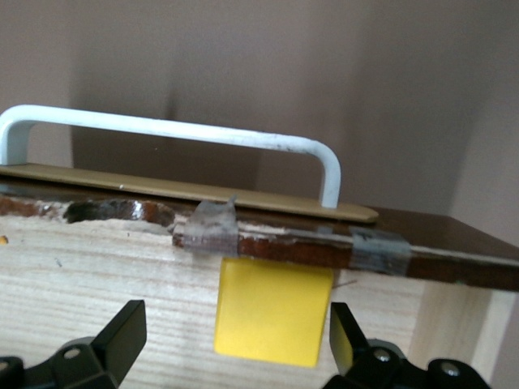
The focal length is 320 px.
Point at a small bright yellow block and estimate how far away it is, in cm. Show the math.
Pixel: (272, 303)
Edges: (218, 304), (324, 318)
Size in pixels = √((324 − 218)² + (318 − 304)²) = 107 px
Physical size ≈ 5.0 cm
Depth = focal length × physical size / size in pixels = 320 × 5.0 / 107 = 15.0 cm
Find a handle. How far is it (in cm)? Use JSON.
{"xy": [19, 119], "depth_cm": 14.7}
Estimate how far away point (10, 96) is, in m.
0.292
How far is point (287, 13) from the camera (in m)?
0.256
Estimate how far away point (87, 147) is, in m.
0.298
